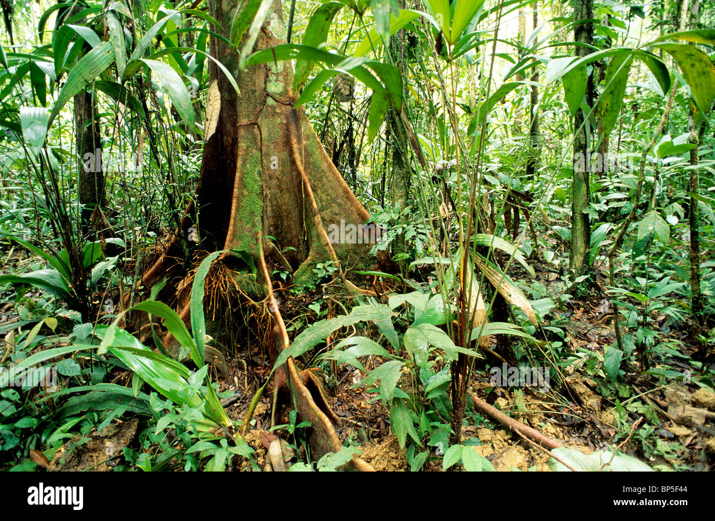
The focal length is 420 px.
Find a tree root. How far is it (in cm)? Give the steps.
Pixel: (299, 389)
Edges: (258, 234), (352, 468)
Span in the image = sqrt((352 - 258)^2 + (468 - 234)^2) = 252 px
Physical span: about 107.9 cm
Distance from the camera = focal length * physical span / span in the image = 420 * 107.9 / 252 = 179.8 cm
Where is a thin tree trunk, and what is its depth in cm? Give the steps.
Pixel: (88, 154)
Edges: (84, 90), (87, 224)
Span in the image = sqrt((87 - 84)^2 + (224 - 90)^2) = 134 px
Physical span: about 89.4 cm
Distance from the camera = focal length * physical span / span in the image = 420 * 89.4 / 134 = 280.2 cm
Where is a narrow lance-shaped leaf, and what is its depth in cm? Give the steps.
Pixel: (614, 90)
Edges: (604, 134), (622, 54)
Span in the image = sqrt((622 - 604)^2 + (134 - 54)^2) = 82 px
Physical span: about 29.5 cm
Distance from the camera = focal length * physical span / span in the image = 420 * 29.5 / 82 = 151.1 cm
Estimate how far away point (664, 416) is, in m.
1.858
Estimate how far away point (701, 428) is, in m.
1.767
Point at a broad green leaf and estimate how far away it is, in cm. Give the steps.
Pixel: (329, 327)
Edges: (273, 366), (383, 304)
Span in the image = sqrt((383 - 273)^2 + (366 - 304)^2) = 126 px
Physical span: about 47.2 cm
Distance from the camera = focal length * physical span / span in the image = 420 * 47.2 / 126 = 157.3 cm
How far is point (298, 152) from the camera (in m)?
2.441
